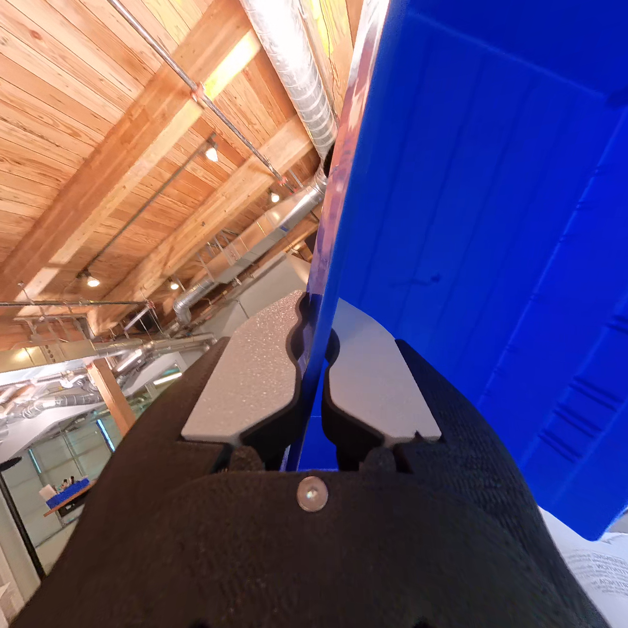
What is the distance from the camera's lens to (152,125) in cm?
198.7

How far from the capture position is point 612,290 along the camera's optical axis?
165 millimetres

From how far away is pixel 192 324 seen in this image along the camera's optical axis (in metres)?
4.922

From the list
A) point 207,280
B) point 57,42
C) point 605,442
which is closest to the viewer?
point 605,442

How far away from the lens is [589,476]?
17.1 centimetres

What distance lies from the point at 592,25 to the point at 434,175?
0.092m

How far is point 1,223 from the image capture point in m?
2.276

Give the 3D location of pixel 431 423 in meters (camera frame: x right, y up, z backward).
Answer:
(0.030, -0.028, -0.067)

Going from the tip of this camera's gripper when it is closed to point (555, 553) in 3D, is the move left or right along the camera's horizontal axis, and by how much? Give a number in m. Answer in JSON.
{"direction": "right", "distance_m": 0.043}

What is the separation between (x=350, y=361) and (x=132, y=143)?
2776 mm

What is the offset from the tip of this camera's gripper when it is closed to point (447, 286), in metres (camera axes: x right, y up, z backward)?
(0.097, 0.011, -0.047)

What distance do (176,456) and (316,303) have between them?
0.205 feet

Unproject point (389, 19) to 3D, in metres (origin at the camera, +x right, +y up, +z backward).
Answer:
(0.019, 0.073, -0.065)

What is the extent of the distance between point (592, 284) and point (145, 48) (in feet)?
9.071

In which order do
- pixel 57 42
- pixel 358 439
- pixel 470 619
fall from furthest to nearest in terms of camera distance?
pixel 57 42 > pixel 358 439 > pixel 470 619

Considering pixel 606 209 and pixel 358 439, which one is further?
pixel 606 209

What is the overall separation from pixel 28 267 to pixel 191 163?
1.822 m

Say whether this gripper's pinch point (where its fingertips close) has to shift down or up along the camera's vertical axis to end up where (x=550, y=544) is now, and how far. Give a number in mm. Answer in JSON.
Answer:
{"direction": "down", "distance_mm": 51}

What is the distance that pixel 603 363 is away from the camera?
6.62 inches

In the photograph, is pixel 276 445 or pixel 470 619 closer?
pixel 470 619

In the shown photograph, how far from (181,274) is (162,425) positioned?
4.944 metres

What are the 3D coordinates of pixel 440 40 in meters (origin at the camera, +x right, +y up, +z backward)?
(0.068, 0.146, -0.140)

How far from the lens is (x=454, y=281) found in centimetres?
19.0

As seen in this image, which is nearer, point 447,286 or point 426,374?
point 426,374

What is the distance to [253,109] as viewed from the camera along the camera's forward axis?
8.653ft

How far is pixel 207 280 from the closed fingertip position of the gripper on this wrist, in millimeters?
3876

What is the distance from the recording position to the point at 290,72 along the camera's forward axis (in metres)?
1.658
